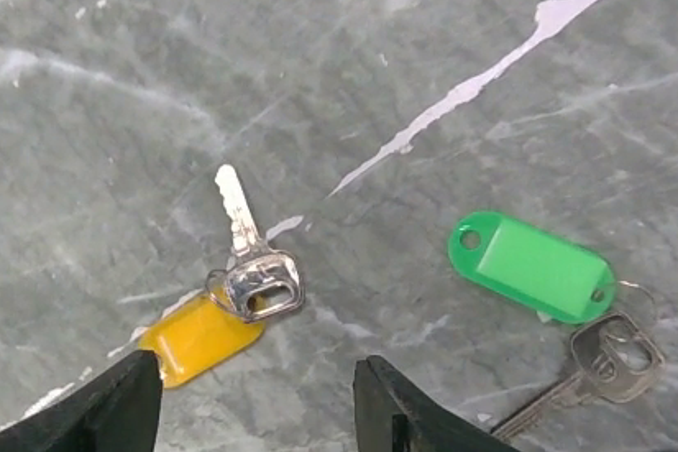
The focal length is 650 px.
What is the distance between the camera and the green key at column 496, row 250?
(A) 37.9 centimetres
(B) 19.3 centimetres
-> B
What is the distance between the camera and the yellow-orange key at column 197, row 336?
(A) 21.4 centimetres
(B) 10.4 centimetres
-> A
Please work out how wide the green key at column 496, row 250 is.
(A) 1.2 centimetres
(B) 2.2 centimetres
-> B
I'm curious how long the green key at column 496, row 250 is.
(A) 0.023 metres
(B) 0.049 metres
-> B
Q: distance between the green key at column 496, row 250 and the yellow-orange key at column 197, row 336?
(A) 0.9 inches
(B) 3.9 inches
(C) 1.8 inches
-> B
